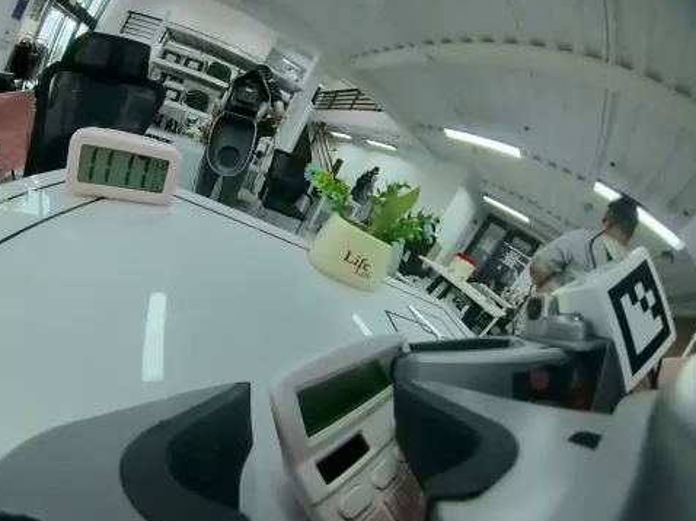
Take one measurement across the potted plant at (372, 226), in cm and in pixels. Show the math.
Real size ≈ 14.6 cm
Endpoints: (352, 284), (386, 188)
Size in the image = sqrt((386 - 352)^2 + (284 - 188)^2) = 102 px
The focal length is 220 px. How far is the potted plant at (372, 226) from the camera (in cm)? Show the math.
Depth = focal length * real size / size in the image = 220 * 14.6 / 102 = 31.5 cm
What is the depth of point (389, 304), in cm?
33.1
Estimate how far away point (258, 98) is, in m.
1.304
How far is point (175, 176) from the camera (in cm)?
23.9
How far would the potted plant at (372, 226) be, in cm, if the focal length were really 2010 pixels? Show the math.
Depth = focal length * real size / size in the image = 2010 * 14.6 / 102 = 287.7 cm
